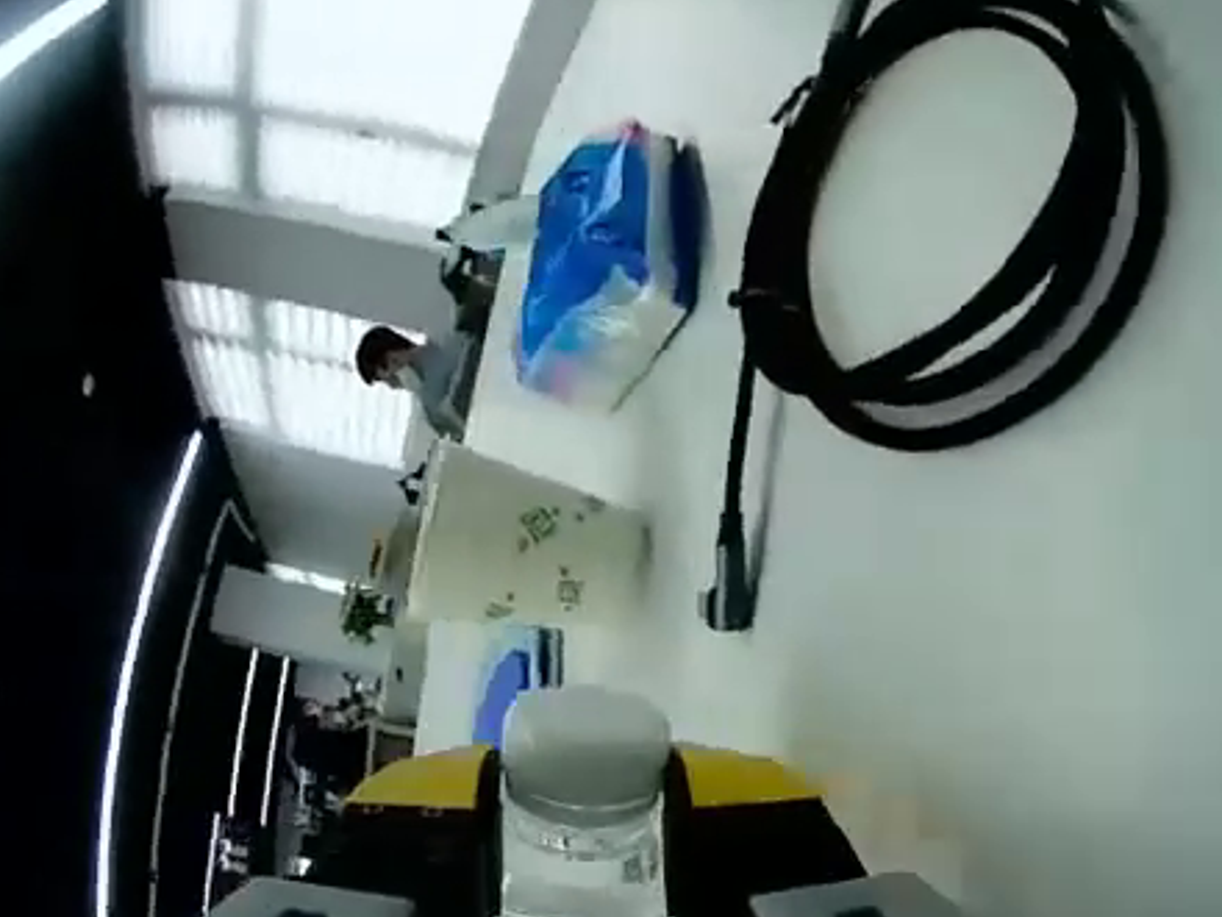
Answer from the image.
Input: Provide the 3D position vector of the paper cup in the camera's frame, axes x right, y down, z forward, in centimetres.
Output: [-2.8, 2.4, 20.6]
